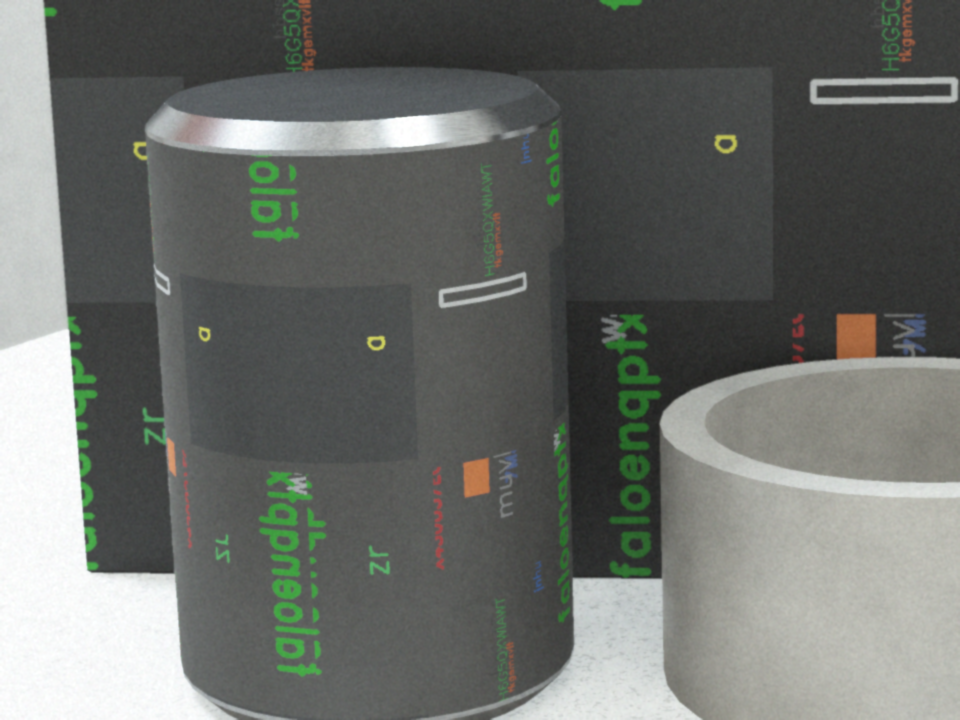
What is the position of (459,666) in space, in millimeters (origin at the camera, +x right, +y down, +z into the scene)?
(-4, 54, 432)

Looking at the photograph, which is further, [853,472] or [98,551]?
[98,551]

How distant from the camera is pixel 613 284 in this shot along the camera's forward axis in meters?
0.498

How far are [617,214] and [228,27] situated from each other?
3.39 inches

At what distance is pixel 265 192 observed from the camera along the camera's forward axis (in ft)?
1.346

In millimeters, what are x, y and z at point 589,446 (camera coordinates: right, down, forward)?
(22, 18, 507)

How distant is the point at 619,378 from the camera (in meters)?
0.502

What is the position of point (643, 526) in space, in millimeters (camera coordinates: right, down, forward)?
(34, 34, 510)

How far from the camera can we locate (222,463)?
429 mm

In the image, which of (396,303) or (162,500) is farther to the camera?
(162,500)

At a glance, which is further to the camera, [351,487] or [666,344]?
[666,344]

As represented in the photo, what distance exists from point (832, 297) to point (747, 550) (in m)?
0.087

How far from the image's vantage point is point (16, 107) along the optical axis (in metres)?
2.840

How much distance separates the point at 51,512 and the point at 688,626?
18.9cm

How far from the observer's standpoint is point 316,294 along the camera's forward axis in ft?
1.354

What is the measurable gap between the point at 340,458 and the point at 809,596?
0.082 metres

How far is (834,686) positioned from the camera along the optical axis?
0.417 m

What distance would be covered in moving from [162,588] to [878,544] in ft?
0.566

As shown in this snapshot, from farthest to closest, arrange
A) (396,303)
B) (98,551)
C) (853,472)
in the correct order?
(98,551)
(853,472)
(396,303)

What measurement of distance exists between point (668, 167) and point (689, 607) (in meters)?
0.097

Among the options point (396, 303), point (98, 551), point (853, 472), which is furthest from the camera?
point (98, 551)

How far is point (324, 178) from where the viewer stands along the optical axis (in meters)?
0.407

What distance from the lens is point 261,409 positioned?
42.1cm
